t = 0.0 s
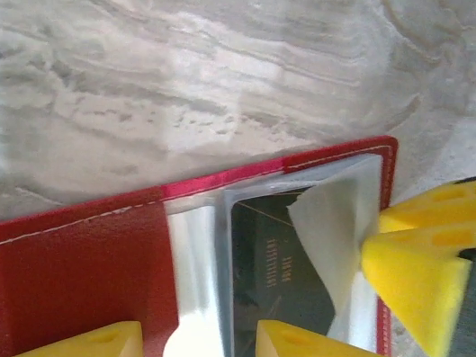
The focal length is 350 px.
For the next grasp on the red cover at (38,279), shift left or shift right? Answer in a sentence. The answer is left.
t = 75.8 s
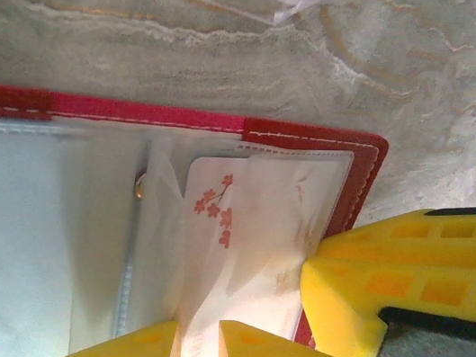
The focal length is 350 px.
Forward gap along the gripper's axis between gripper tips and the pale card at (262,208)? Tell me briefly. Roughly 2 cm ahead of the tips.
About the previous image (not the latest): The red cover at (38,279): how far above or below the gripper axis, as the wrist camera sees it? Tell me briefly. Should be 2 cm up.
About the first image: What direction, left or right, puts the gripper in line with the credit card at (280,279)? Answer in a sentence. The answer is right.
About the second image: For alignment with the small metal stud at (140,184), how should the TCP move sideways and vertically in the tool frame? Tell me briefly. About 1 cm to the left and 4 cm up.
